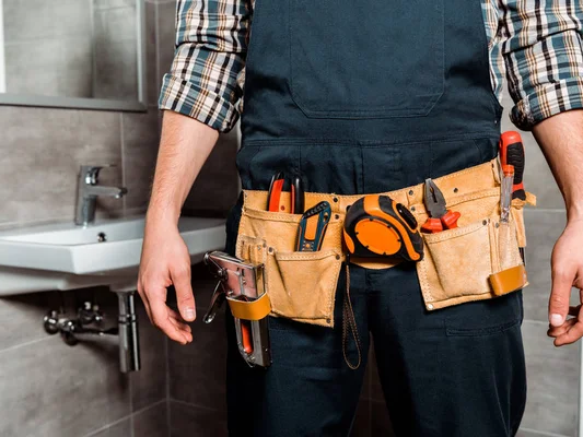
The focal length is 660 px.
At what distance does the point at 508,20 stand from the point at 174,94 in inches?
19.8

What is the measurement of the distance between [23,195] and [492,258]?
1.21 metres

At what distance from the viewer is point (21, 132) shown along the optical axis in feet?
5.30

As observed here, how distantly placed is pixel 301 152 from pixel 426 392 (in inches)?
14.4

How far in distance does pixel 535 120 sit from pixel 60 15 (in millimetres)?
1337

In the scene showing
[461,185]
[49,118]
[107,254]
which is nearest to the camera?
[461,185]

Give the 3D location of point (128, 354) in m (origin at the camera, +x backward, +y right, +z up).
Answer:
(-1.71, -0.42, -0.35)

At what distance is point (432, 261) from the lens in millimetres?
874

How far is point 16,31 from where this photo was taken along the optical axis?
5.37 feet

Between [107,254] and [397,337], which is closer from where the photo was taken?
[397,337]

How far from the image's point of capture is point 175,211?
3.20 ft

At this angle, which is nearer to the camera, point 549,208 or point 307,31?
point 307,31

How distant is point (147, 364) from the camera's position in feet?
6.72

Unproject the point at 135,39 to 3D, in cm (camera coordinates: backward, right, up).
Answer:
(-197, -47, 53)

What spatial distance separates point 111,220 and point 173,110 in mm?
959

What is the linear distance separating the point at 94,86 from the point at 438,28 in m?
1.23

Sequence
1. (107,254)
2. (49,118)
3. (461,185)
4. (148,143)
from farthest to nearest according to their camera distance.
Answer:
(148,143) > (49,118) > (107,254) > (461,185)

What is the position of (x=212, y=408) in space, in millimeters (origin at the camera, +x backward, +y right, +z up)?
(-2044, -243, -586)

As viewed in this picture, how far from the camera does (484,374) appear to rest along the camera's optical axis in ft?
2.88

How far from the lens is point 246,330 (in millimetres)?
953

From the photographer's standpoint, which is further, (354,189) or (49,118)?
(49,118)

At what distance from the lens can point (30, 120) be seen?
1.64m

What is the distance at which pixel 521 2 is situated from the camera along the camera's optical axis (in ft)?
3.08
